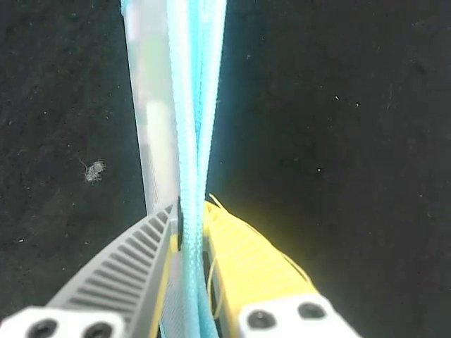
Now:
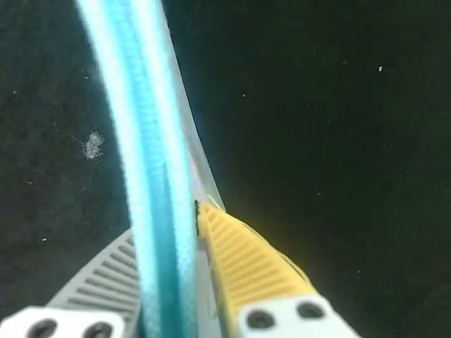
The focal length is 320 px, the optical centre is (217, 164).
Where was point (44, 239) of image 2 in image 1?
[21, 240]
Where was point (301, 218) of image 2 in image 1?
hidden
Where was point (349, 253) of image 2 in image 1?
hidden
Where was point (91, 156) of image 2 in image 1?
[90, 179]
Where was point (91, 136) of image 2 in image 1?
[96, 163]
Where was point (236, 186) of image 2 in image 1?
hidden
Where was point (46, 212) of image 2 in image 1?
[33, 217]
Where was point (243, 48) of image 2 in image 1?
[232, 129]
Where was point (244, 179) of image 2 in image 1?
hidden
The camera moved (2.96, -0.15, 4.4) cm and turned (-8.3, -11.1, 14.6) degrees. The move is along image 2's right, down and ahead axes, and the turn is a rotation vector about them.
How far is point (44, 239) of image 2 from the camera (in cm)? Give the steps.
Match in image 1: (21, 240)
Lens distortion: small
Without the rotation = (21, 240) rotated by (8.3, 11.1, -14.6) degrees = (118, 222)
Parallax in x = 118 - 44 = 74 px
Pixels from centre = 118 - 217 = -99 px
Depth = (focal length · move right - pixels from centre · move ahead) / parallax = (320 · 2.96 - (-99) · 4.4) / 74 = (947.2 - (-435.6)) / 74 = 1382.8 / 74 = 18.7 cm
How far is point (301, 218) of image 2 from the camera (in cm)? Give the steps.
Match in image 1: hidden, so can't triangulate
Estimated depth ≈ 20.6 cm
